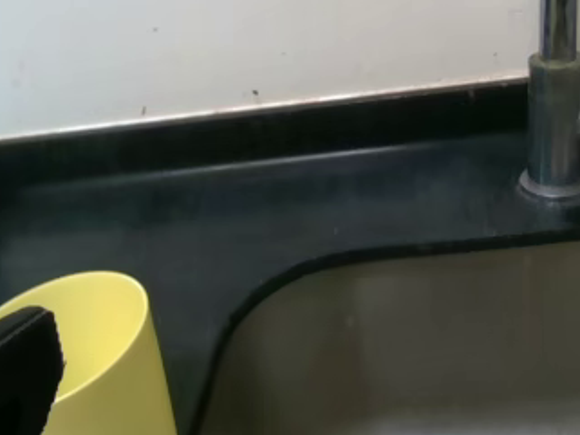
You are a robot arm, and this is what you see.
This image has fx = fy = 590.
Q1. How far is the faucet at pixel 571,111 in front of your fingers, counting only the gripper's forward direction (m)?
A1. Estimated 0.286 m.

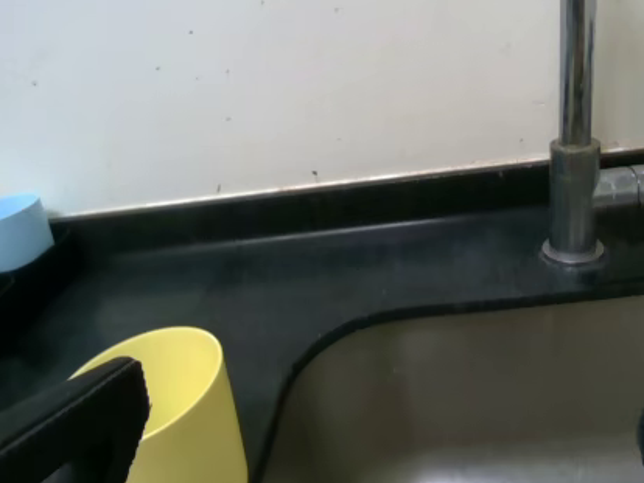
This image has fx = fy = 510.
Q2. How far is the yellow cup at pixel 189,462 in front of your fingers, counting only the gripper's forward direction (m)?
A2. Estimated 0.069 m.

